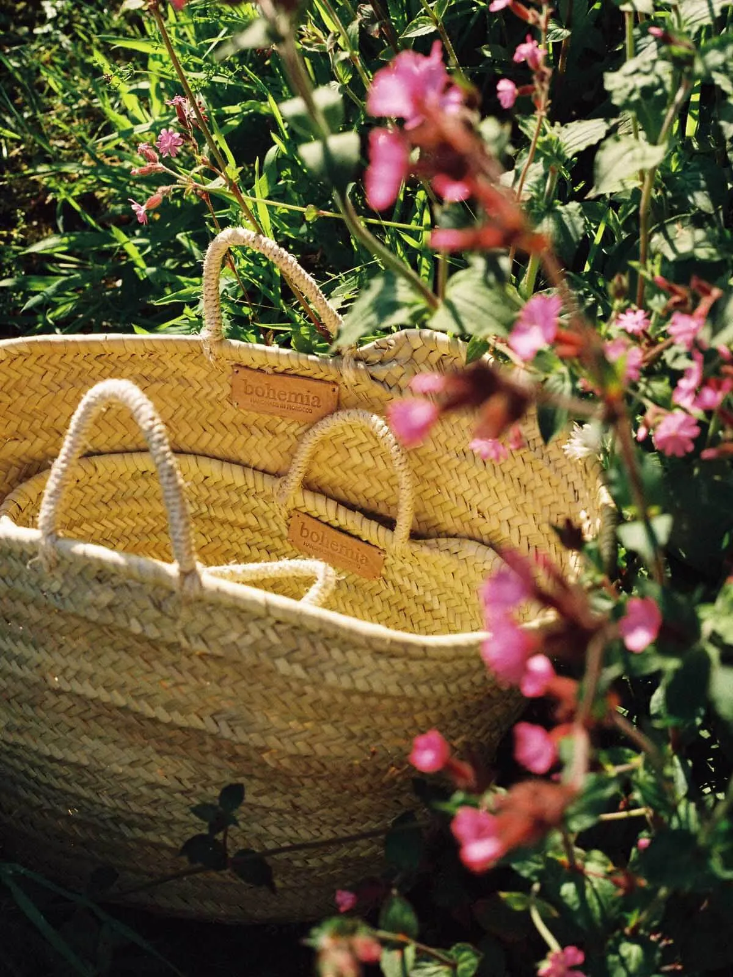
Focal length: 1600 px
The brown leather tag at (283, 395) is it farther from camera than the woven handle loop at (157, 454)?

Yes.

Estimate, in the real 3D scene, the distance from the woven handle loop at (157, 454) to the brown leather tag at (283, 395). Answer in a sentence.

I get 285 millimeters.

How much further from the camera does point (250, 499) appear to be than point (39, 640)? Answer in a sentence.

Depth difference is 287 millimeters.

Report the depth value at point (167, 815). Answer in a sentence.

It's 999 millimeters away.

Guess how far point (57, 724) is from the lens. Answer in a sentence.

The depth is 995 millimeters.

